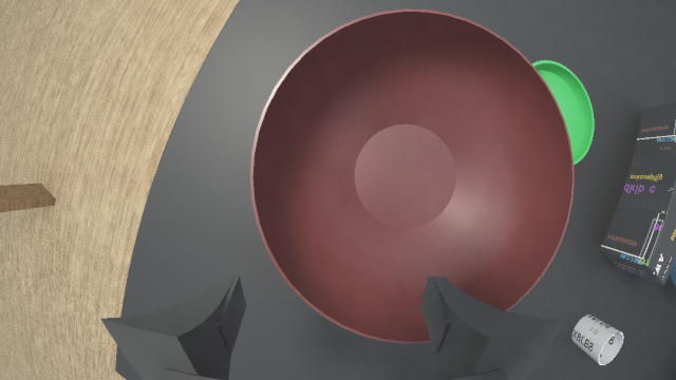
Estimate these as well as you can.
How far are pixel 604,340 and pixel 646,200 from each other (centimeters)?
12.0 cm

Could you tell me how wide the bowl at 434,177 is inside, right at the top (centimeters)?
15.7 cm

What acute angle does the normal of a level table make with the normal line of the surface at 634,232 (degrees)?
90°

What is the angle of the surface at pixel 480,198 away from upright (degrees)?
53°

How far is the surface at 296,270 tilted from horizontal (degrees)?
82°

